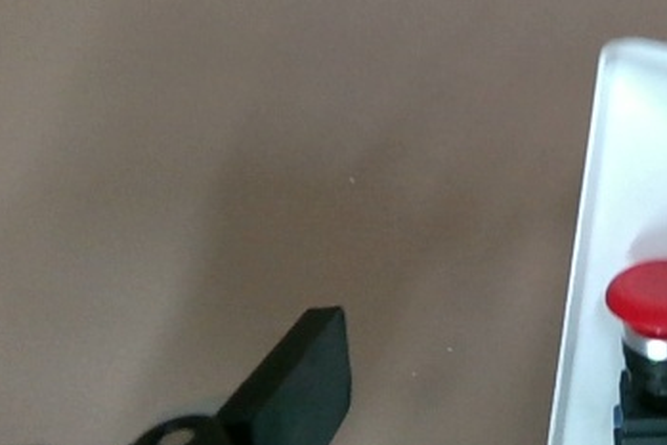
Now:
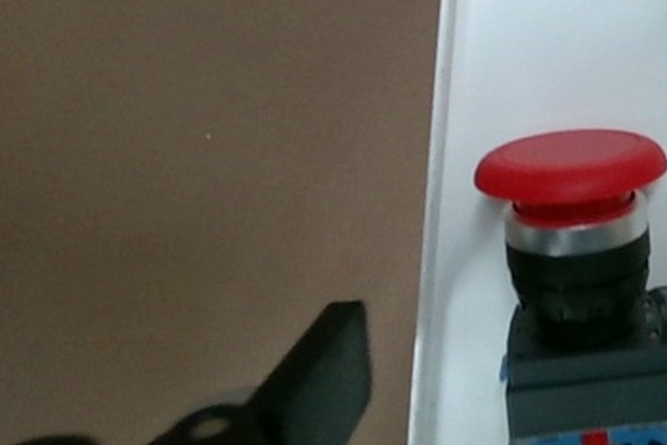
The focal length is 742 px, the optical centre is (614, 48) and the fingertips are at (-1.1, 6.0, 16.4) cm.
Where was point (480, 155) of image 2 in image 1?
[608, 279]
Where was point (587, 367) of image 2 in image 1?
out of view
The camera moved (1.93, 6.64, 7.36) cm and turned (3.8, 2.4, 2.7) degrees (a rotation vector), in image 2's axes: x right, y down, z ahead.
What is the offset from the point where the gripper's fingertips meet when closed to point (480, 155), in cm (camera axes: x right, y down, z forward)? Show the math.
Same point in image 1: (608, 279)
Lens distortion: small
Without the rotation = (608, 279) rotated by (-3.8, -2.4, -2.7) degrees = (589, 335)
Shift in y = 335 - 155 = 180 px
Pixels from centre = 335 - 48 = 287 px
Depth = (focal length × move down - pixels from centre × move ahead) / shift = (742 × 6.64 - 287 × 7.36) / 180 = (4926.88 - 2112.32) / 180 = 2814.56 / 180 = 15.6 cm
Right of the camera = (x - centre x) × depth / focal length = (480 - 614) × 15.6 / 742 = -2.8 cm
Down from the camera = (y - centre y) × depth / focal length = (155 - 48) × 15.6 / 742 = 2.2 cm
From the fingertips = (right, down, depth) - fingertips = (-2.8, 2.2, 15.6) - (-1.1, 6.0, 16.4) = (-1.7, -3.8, -0.8) cm
Is that point where the fingertips would close? no
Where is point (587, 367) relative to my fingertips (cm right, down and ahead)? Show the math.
Same point in image 1: out of view, so can't triangulate
Estimated depth ≈ 14.1 cm
Right of the camera = (x - centre x) × depth / focal length = (587 - 614) × 14.1 / 742 = -0.5 cm
Down from the camera = (y - centre y) × depth / focal length = (367 - 48) × 14.1 / 742 = 6.1 cm
From the fingertips = (right, down, depth) - fingertips = (-0.5, 6.1, 14.1) - (-1.1, 6.0, 16.4) = (0.6, 0.1, -2.3) cm
Is that point where the fingertips would close? yes
